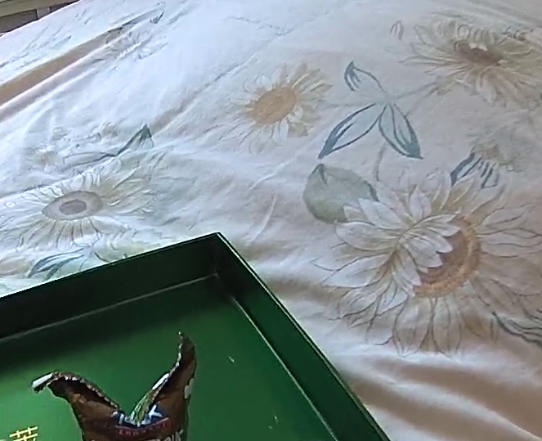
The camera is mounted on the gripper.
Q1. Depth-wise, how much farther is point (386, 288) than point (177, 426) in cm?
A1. 12.2 cm.

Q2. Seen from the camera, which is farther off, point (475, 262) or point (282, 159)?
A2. Point (282, 159).

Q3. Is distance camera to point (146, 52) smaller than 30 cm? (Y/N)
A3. N.

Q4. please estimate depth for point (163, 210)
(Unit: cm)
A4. 39.5 cm.

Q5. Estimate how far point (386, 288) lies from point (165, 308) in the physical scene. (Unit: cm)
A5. 13.7 cm.

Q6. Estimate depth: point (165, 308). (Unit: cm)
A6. 30.7 cm.

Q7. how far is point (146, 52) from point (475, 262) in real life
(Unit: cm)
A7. 52.4 cm.

